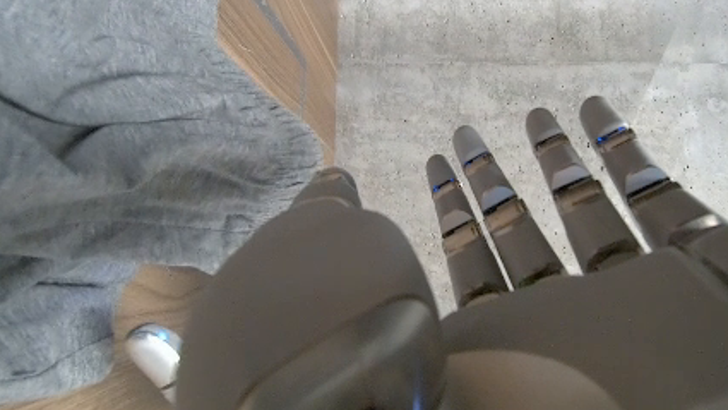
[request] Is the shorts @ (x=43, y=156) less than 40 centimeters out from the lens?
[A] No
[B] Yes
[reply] B
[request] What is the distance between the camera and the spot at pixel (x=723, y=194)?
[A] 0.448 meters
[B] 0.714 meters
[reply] B
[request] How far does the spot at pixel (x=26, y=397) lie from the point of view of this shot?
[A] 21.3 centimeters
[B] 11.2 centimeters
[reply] A
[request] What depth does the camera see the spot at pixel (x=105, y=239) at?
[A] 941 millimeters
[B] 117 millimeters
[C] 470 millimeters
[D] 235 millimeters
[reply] D
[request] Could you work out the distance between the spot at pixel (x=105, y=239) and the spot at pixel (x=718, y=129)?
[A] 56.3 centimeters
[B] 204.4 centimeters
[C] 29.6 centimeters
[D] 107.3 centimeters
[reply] D
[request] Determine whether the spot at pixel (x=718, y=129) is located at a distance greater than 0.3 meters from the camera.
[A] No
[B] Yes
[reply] B
